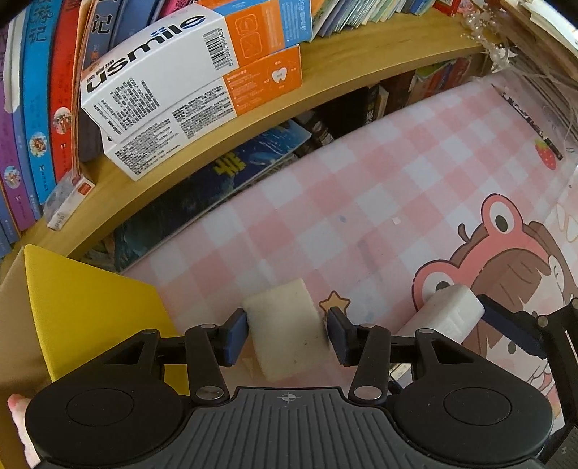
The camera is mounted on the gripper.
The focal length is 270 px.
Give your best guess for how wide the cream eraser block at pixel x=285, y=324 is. Maybe 4.1 cm.
